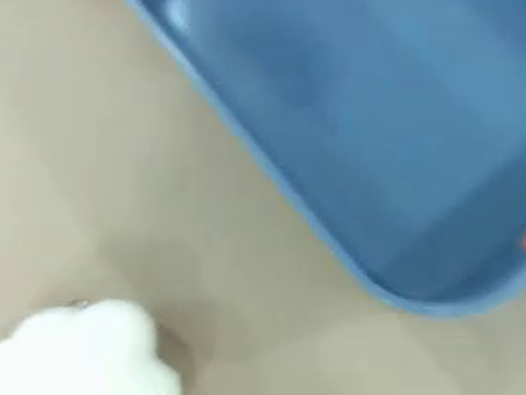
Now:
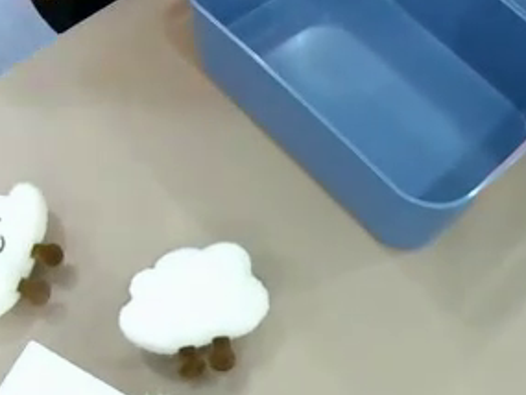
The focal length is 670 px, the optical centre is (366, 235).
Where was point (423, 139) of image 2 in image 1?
[473, 95]
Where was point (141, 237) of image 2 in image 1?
[23, 262]
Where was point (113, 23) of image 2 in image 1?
out of view
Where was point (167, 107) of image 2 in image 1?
[67, 47]
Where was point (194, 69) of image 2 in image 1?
out of view
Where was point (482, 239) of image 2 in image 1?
out of view
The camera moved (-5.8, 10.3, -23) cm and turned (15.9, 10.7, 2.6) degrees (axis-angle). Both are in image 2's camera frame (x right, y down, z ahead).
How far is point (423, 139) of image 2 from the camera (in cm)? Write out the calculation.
Match in image 1: (473, 95)
Lens distortion: small
With the camera's turn undone = (473, 95) rotated by (-15.9, -10.7, -2.6) degrees = (343, 282)
Disparity in y = 282 - 139 = 143 px
Pixels from centre = 282 - 235 = 47 px
Depth = (focal length * move down - pixels from centre * move ahead) / disparity = (670 * 10.3 - 47 * (-23)) / 143 = (6901 - (-1081)) / 143 = 7982 / 143 = 55.8 cm
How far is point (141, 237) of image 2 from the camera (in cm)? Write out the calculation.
Match in image 1: (23, 262)
Lens distortion: too large to triangulate
Estimated depth ~ 49.2 cm
